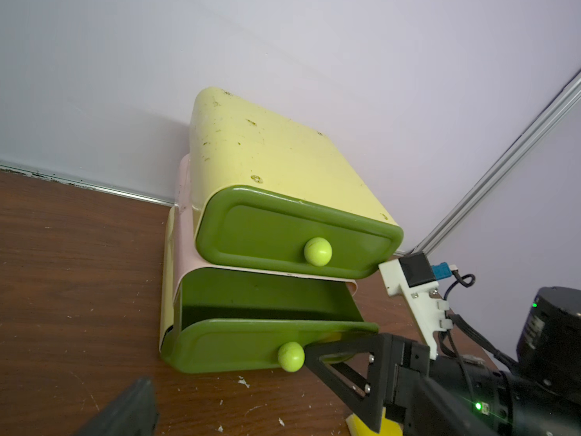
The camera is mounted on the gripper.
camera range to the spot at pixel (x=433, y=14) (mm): 446
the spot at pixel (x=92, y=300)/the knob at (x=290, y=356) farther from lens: spot at pixel (x=92, y=300)
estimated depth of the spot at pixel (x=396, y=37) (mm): 448
